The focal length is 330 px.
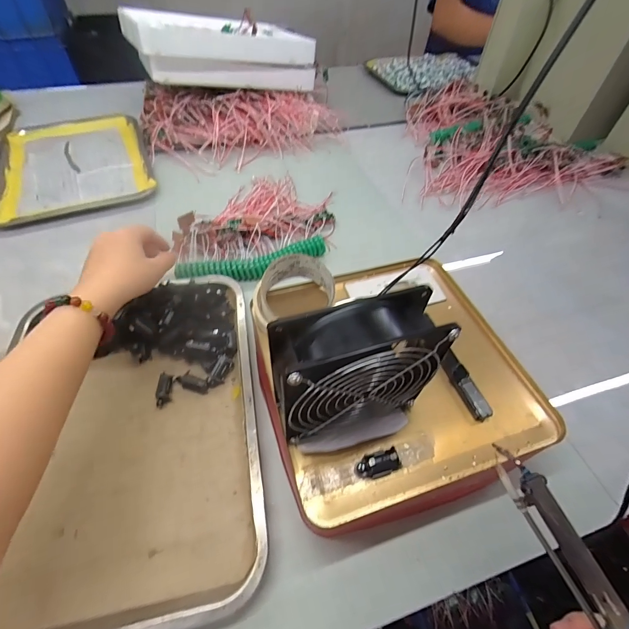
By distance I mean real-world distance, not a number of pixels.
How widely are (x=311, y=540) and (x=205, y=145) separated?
663 mm

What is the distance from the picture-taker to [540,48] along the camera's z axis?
747mm

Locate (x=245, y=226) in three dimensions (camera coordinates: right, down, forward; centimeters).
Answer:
(-10.1, -12.9, 48.8)

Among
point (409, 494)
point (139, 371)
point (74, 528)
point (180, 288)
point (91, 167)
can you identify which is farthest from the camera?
point (91, 167)

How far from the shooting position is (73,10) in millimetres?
1656

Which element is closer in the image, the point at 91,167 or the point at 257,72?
the point at 91,167

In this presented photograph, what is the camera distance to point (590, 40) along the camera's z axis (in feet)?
2.20

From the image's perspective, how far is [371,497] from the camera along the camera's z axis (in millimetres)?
256

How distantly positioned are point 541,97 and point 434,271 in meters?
0.71

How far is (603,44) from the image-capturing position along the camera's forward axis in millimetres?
646

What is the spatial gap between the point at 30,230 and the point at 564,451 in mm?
784

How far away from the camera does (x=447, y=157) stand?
0.65 m

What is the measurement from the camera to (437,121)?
77.3 centimetres

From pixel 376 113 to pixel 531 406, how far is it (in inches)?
29.81

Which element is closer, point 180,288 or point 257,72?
point 180,288

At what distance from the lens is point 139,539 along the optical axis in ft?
0.94

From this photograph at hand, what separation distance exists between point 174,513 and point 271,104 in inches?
28.45

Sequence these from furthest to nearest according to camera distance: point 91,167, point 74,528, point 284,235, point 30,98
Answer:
1. point 30,98
2. point 91,167
3. point 284,235
4. point 74,528

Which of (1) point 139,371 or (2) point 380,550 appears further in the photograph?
(1) point 139,371

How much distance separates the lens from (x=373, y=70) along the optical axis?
38.56 inches

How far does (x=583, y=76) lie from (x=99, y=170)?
38.81 inches

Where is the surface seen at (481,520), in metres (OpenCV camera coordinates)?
(0.137, 0.169, 0.274)

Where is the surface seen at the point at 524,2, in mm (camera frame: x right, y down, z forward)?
(437, -649, 696)
